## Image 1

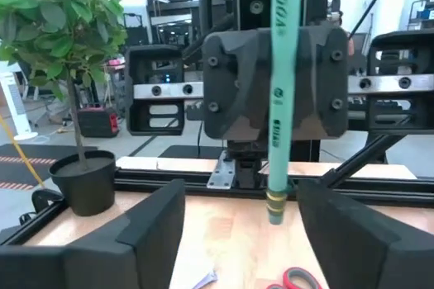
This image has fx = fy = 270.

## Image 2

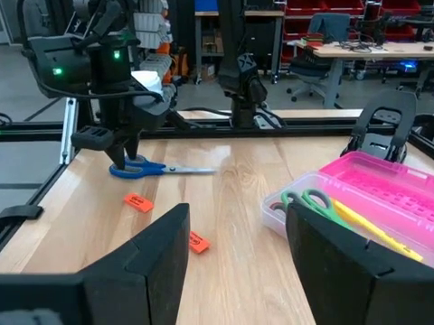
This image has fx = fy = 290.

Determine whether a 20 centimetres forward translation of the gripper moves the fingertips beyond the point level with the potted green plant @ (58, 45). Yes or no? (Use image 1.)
no

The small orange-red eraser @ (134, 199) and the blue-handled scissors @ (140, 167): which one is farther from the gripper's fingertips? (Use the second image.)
the blue-handled scissors

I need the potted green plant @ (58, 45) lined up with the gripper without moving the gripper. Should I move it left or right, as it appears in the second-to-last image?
right

